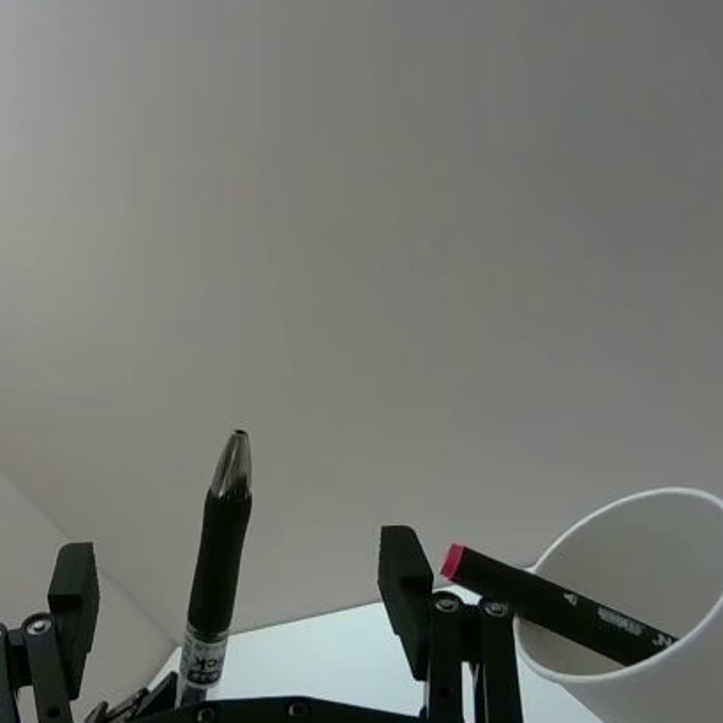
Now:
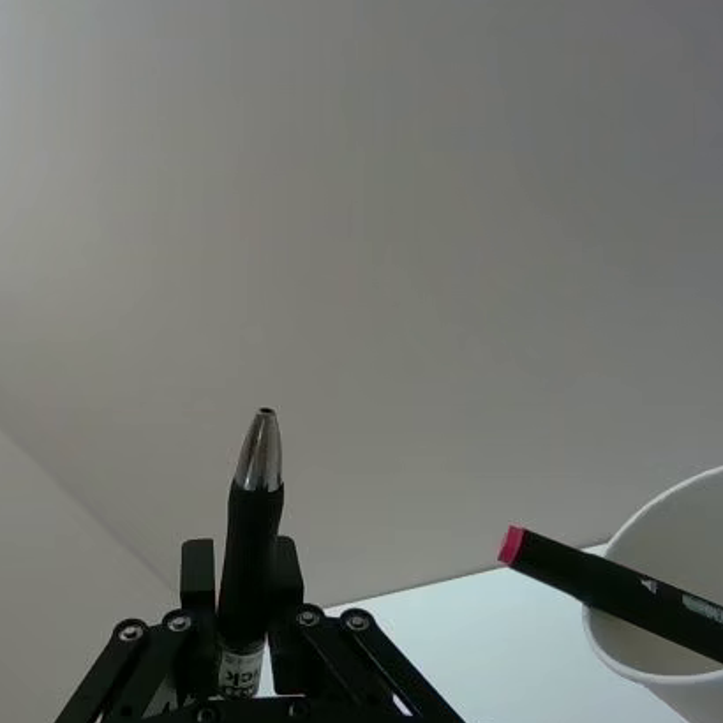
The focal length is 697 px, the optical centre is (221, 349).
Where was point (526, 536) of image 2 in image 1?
[465, 553]
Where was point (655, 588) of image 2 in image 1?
[575, 601]
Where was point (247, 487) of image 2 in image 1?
[221, 497]
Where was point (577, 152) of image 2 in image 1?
[522, 207]
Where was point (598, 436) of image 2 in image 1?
[536, 464]
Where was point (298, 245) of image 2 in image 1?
[267, 276]
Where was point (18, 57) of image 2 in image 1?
[7, 84]
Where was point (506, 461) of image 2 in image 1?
[453, 484]
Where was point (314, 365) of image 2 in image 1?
[277, 389]
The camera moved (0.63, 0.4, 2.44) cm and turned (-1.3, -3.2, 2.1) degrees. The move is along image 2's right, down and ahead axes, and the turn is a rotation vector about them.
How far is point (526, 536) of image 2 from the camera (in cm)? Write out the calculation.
Same point in image 1: (465, 553)
Lens distortion: small
Corrected for the turn = (465, 553) rotated by (1.3, 3.2, -2.1) degrees = (515, 530)
Shift in x = 515 - 526 = -11 px
Pixels from centre = 515 - 221 = 294 px
Depth = (focal length * move right - pixels from centre * move ahead) / shift = (697 * 0.63 - 294 * 2.44) / (-11) = (439.11 - 717.36) / (-11) = -278.25 / (-11) = 25.3 cm
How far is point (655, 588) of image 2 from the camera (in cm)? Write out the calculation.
Same point in image 1: (575, 601)
Lens distortion: small
Corrected for the turn = (575, 601) rotated by (1.3, 3.2, -2.1) degrees = (631, 577)
Shift in x = 631 - 655 = -24 px
Pixels from centre = 631 - 221 = 410 px
Depth = (focal length * move right - pixels from centre * move ahead) / shift = (697 * 0.63 - 410 * 2.44) / (-24) = (439.11 - 1000.4) / (-24) = -561.29 / (-24) = 23.4 cm
